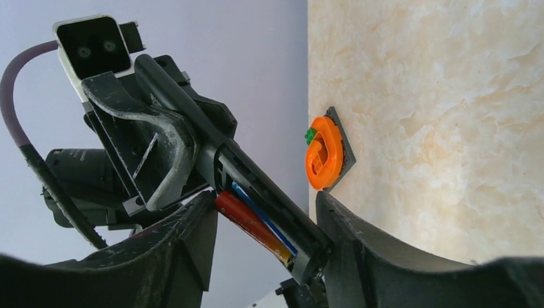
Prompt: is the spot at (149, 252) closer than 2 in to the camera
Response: No

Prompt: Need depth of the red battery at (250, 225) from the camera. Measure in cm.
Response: 12.7 cm from the camera.

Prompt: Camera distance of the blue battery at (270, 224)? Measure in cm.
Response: Depth: 11.8 cm.

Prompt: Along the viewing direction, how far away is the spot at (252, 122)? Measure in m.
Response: 0.720 m.

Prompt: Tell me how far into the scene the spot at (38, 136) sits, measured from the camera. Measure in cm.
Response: I'd say 59.6 cm.

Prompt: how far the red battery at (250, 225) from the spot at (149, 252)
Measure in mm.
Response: Straight line: 58 mm.

